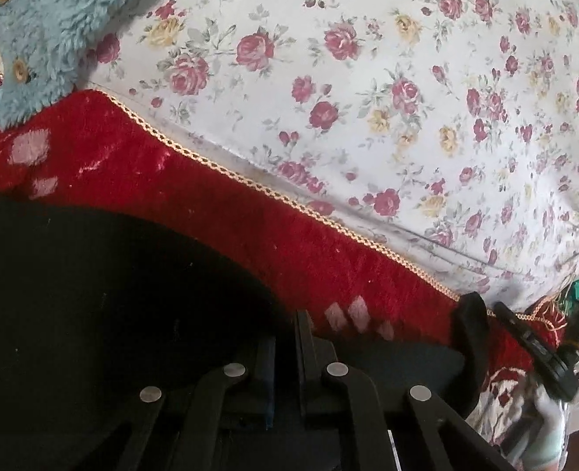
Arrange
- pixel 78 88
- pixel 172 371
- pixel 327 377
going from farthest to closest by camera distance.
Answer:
pixel 78 88 > pixel 172 371 > pixel 327 377

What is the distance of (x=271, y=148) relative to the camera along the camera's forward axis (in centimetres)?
19.6

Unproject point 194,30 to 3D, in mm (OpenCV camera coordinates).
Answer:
(-62, -142, 137)

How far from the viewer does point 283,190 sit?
0.719ft

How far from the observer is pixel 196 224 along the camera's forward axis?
170mm

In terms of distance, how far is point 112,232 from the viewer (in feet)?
0.34

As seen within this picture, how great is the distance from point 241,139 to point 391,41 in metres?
0.14

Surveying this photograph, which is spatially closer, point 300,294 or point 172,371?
point 172,371

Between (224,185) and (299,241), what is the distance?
0.232ft

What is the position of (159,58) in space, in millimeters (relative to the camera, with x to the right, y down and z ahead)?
(-90, -127, 145)

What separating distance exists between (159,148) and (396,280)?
0.24 meters

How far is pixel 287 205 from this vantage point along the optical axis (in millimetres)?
221

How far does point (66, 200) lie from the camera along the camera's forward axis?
12.2 centimetres

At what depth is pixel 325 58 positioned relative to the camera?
15.9 centimetres

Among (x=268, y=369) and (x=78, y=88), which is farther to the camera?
(x=78, y=88)

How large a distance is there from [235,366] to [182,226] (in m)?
0.11

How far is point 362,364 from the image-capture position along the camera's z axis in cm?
12.8

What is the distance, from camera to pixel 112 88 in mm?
153

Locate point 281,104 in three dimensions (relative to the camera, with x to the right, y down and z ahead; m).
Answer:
(-0.005, -0.093, 0.175)

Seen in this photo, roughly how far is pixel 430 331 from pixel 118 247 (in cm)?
29.0

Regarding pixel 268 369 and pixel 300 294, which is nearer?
pixel 268 369

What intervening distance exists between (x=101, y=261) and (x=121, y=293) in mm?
17

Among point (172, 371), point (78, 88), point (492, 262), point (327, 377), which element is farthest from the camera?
point (492, 262)
